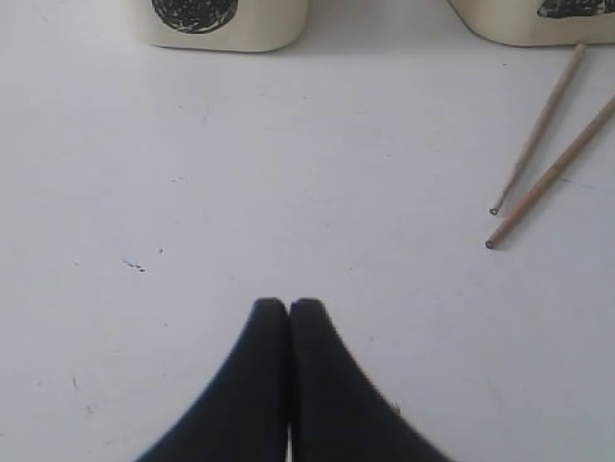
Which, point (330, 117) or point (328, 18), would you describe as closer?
point (330, 117)

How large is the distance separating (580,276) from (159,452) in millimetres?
312

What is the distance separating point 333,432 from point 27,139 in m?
0.388

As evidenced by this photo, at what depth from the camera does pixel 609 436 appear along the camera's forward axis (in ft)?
0.900

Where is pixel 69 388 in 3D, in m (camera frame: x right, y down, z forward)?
(-0.104, 0.069, 0.276)

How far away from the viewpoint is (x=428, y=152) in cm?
41.0

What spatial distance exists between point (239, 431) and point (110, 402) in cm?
21.7

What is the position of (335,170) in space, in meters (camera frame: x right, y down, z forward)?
(0.018, -0.038, 0.392)

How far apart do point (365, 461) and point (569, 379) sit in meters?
0.252

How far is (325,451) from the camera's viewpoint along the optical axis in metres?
0.072

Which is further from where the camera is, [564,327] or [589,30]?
[589,30]

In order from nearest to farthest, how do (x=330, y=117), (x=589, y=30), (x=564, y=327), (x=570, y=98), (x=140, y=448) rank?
(x=140, y=448) → (x=564, y=327) → (x=330, y=117) → (x=570, y=98) → (x=589, y=30)

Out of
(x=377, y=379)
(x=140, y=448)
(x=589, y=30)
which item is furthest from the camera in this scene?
(x=589, y=30)

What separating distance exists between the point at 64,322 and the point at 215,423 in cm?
24.7

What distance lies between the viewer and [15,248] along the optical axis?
33.2 centimetres

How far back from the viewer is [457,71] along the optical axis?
0.489 meters

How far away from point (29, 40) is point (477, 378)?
1.425 ft

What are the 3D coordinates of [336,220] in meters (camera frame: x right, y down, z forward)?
(0.017, -0.006, 0.359)

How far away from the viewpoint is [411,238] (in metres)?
0.352

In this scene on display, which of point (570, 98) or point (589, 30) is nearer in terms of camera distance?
point (570, 98)

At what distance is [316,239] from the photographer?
1.140 ft

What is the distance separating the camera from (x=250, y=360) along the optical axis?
0.092m

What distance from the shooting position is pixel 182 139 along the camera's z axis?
410 millimetres
